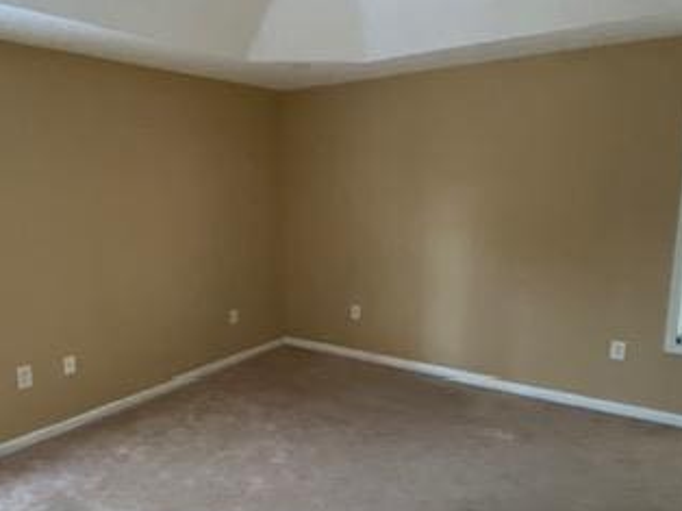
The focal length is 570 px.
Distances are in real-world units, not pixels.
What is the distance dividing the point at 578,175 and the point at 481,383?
1590mm

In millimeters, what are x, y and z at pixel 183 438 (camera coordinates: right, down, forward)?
(-957, 1099, 3274)

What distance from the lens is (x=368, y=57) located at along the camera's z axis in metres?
3.60

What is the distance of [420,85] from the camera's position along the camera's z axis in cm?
441

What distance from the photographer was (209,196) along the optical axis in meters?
4.38

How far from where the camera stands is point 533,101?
402cm

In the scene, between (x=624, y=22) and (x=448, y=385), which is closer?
(x=624, y=22)

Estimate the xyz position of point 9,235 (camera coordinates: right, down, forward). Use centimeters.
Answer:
(-184, -10, 298)

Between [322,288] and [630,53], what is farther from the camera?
[322,288]

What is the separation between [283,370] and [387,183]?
170 cm

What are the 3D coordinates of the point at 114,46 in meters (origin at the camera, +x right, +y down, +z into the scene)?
(-1.28, -1.15, 3.14)

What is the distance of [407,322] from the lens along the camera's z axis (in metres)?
4.63

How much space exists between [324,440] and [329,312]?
1803mm

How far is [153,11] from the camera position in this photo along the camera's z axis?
2.75m

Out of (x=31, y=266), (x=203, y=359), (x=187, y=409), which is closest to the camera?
(x=31, y=266)

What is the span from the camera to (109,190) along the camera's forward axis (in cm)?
355

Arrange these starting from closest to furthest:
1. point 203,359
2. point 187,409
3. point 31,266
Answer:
point 31,266
point 187,409
point 203,359

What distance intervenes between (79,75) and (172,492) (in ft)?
8.01

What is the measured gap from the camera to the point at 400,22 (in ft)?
11.0

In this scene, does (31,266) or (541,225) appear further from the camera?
(541,225)

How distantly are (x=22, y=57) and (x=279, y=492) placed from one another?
8.78 feet

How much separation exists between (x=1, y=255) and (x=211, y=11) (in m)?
1.72

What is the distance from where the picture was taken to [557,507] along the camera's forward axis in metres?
2.73
